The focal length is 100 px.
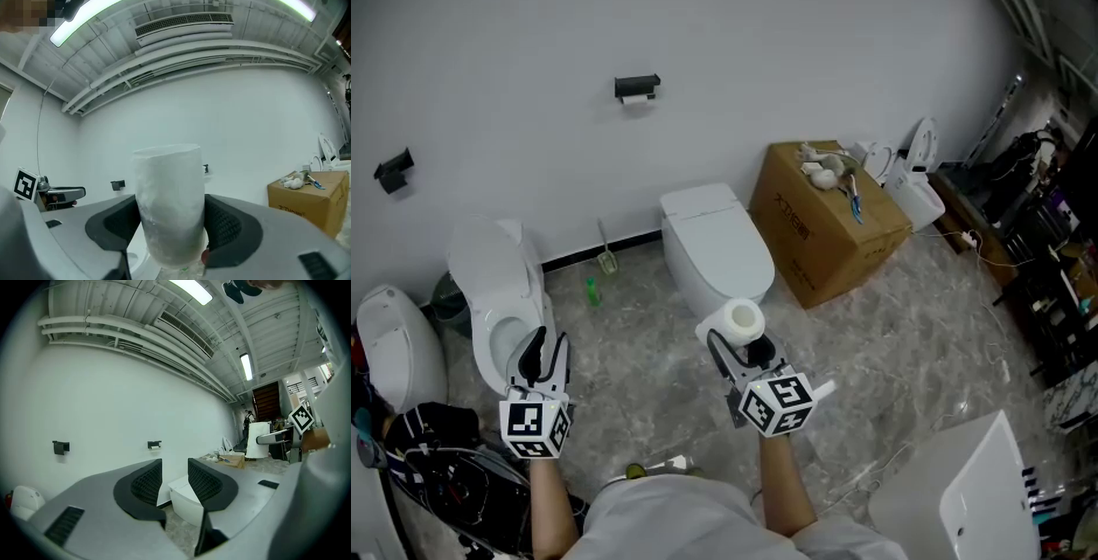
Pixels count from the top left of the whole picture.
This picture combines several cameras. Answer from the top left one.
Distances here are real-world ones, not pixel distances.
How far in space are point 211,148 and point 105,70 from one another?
2.069 meters

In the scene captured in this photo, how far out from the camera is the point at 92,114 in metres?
1.716

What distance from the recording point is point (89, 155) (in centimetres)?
149.9

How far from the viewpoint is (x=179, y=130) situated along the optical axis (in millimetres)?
1333

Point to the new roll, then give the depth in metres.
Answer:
[168,200], 0.075 metres

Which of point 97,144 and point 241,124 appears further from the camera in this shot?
point 97,144

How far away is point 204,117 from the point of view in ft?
4.337

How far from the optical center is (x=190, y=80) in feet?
4.926

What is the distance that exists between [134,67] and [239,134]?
186.3 cm

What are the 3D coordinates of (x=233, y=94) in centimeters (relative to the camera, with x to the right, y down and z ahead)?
(88.2, -69.2, 133.7)

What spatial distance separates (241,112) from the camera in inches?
49.45

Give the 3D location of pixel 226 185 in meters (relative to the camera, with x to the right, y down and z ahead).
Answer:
(0.626, 0.550, 1.085)

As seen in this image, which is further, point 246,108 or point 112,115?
point 112,115

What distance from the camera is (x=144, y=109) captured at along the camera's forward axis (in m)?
1.504

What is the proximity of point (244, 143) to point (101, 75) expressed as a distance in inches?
93.29

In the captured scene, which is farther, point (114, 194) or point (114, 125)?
point (114, 125)

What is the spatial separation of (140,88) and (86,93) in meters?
0.929

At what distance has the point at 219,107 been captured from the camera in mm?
1325
